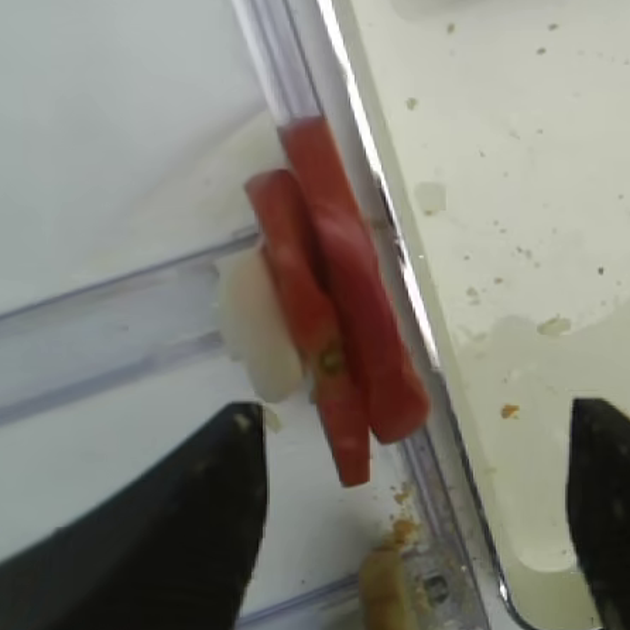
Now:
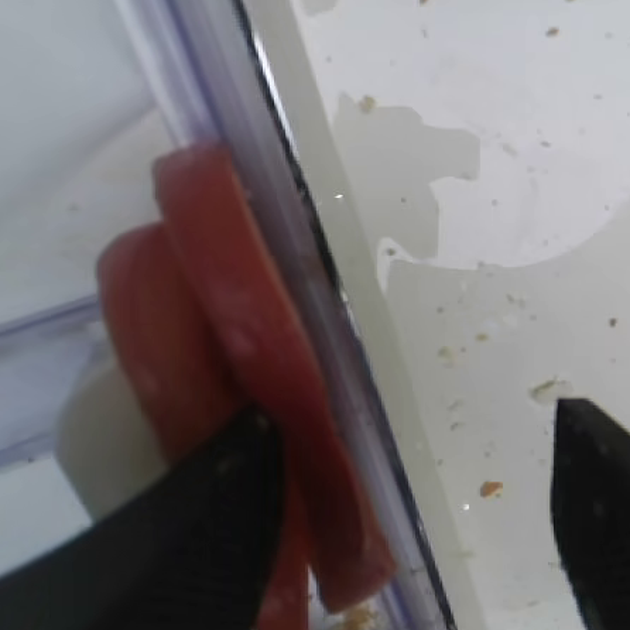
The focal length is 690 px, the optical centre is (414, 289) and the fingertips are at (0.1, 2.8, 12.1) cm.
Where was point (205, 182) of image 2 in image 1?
[313, 137]
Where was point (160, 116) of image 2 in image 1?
[266, 114]
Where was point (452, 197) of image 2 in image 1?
[473, 168]
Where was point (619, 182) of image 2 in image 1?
[598, 160]
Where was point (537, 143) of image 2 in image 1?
[535, 132]
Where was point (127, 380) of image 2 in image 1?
[264, 263]
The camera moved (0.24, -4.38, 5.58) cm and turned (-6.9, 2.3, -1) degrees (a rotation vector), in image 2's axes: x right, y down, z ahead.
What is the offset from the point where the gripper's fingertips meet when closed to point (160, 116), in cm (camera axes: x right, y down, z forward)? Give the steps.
Same point in image 1: (266, 114)
Lens distortion: small
Without the rotation = (266, 114) rotated by (6.9, -2.3, 1) degrees = (234, 17)
Parallax in y = 17 - 116 = -99 px
Pixels from centre = 17 - 289 = -272 px
Depth = (focal length * move down - pixels from centre * move ahead) / parallax = (690 * (-4.38) - (-272) * 5.58) / (-99) = (-3022.2 - (-1517.76)) / (-99) = -1504.44 / (-99) = 15.2 cm
Right of the camera = (x - centre x) * depth / focal length = (160 - 414) * 15.2 / 690 = -5.6 cm
Down from the camera = (y - centre y) * depth / focal length = (116 - 289) * 15.2 / 690 = -3.8 cm
From the fingertips = (right, down, depth) - fingertips = (-5.6, -3.8, 15.2) - (0.1, 2.8, 12.1) = (-5.7, -6.6, 3.1) cm
Between the fingers? no
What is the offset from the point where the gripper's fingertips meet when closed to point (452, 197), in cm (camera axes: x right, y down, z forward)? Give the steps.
Same point in image 1: (473, 168)
Lens distortion: small
Without the rotation = (473, 168) rotated by (6.9, -2.3, 1) degrees = (449, 81)
Parallax in y = 81 - 197 = -116 px
Pixels from centre = 81 - 289 = -208 px
Depth = (focal length * move down - pixels from centre * move ahead) / parallax = (690 * (-4.38) - (-208) * 5.58) / (-116) = (-3022.2 - (-1160.64)) / (-116) = -1861.56 / (-116) = 16.0 cm
Right of the camera = (x - centre x) * depth / focal length = (452 - 414) * 16.0 / 690 = 0.9 cm
Down from the camera = (y - centre y) * depth / focal length = (197 - 289) * 16.0 / 690 = -2.1 cm
From the fingertips = (right, down, depth) - fingertips = (0.9, -2.1, 16.0) - (0.1, 2.8, 12.1) = (0.8, -4.9, 3.9) cm
Between the fingers? no
